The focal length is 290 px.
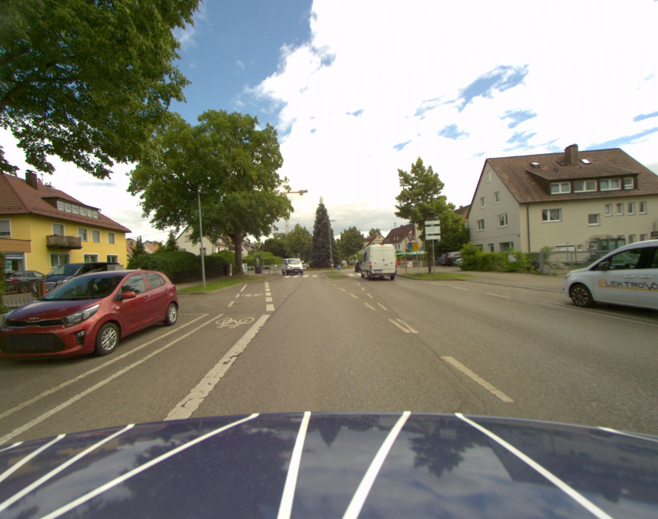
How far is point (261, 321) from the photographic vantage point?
8.21 metres

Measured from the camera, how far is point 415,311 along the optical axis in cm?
946

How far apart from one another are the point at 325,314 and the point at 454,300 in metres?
5.34

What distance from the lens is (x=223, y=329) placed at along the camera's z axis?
737cm

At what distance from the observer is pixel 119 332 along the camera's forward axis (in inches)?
205

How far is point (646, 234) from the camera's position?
31.2 meters

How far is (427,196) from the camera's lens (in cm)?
2498

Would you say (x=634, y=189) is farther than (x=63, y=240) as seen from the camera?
Yes

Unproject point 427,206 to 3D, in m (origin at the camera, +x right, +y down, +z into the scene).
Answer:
(7.10, -3.92, 22.36)

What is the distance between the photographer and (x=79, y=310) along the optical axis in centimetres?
477

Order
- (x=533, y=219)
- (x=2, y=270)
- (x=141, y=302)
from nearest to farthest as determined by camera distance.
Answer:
(x=141, y=302), (x=2, y=270), (x=533, y=219)

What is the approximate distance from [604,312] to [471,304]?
10.6 ft

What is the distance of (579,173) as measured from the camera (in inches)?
1274

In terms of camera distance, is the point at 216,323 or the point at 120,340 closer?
the point at 120,340

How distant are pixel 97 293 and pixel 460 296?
12.3 meters

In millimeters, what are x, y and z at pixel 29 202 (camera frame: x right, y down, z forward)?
(-26933, -5073, 24537)

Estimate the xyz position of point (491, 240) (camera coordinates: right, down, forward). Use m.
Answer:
(19.11, -2.19, 36.77)

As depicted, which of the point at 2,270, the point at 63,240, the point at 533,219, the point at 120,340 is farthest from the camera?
the point at 533,219

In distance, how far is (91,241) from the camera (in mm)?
30887

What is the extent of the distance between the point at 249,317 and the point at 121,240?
1480 inches

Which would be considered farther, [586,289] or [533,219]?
[533,219]

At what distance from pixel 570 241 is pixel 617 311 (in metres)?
27.8

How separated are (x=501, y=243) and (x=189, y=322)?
116 ft
